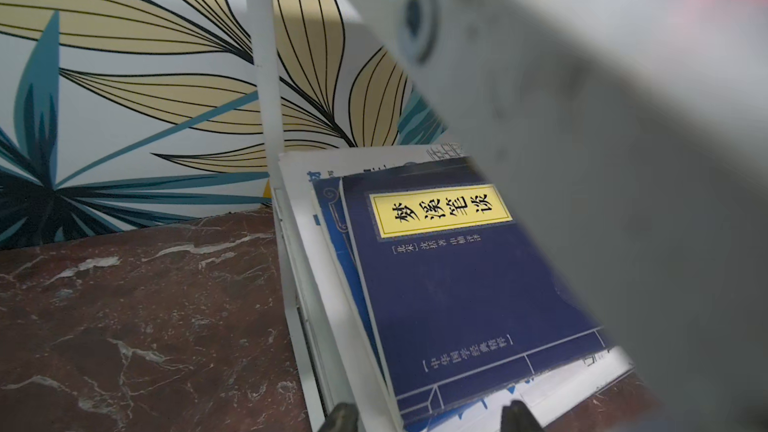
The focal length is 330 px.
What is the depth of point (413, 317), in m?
0.163
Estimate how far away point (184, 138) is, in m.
0.365
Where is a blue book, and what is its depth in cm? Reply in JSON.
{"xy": [476, 320], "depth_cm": 17.1}
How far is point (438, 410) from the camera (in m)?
0.139
